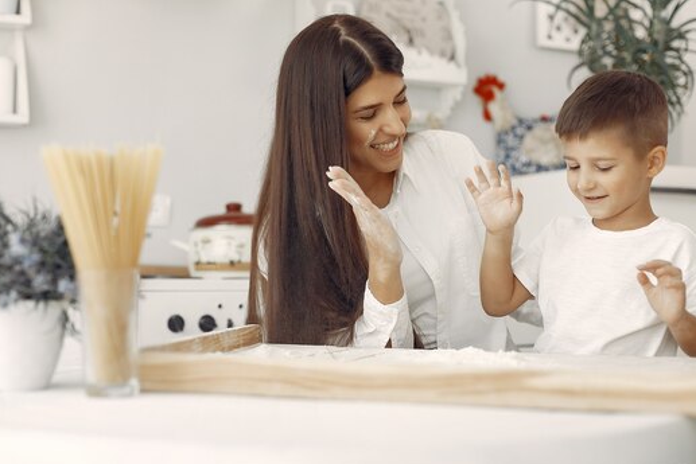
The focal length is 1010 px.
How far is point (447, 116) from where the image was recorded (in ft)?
11.5

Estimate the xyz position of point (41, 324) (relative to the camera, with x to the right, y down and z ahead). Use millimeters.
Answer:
(-310, 94, 1017)

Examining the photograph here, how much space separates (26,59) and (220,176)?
2.22 feet

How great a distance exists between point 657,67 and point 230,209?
4.61 ft

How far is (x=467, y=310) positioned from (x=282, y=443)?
52.6 inches

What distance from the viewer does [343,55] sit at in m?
1.90

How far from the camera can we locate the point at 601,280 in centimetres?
163

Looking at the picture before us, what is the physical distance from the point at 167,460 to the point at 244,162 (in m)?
2.53

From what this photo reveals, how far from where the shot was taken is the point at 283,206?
189 centimetres

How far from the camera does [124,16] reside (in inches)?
121

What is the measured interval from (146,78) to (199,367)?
2.26 metres

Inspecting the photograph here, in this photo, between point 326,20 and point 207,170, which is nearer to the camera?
point 326,20

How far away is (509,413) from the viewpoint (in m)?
0.85

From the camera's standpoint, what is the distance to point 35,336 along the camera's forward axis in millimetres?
1008

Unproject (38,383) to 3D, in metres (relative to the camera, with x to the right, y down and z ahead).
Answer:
(-0.31, 0.15, 1.01)

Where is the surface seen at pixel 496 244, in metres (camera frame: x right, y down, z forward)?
(0.25, 0.02, 1.68)

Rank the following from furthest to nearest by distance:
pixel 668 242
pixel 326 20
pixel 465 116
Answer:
1. pixel 465 116
2. pixel 326 20
3. pixel 668 242

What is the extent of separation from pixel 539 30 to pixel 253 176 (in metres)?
1.26

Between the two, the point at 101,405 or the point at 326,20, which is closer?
the point at 101,405

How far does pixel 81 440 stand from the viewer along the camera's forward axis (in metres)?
0.74

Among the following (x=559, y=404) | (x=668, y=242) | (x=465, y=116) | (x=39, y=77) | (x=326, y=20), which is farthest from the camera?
(x=465, y=116)

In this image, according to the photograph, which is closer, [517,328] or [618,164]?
[618,164]

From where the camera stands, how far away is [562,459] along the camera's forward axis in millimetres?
727
